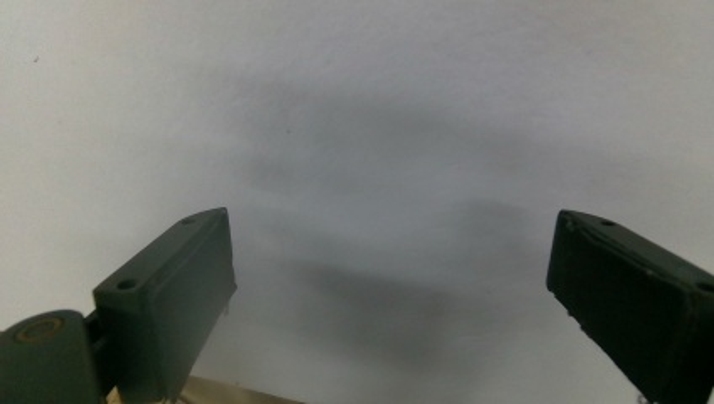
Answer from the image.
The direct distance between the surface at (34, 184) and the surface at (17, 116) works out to 2.4 cm.
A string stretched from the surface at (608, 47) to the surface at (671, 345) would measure 9.7 cm.
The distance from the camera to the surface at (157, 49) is 11.6 cm.
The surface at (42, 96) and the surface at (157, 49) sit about 4.3 cm from each other.
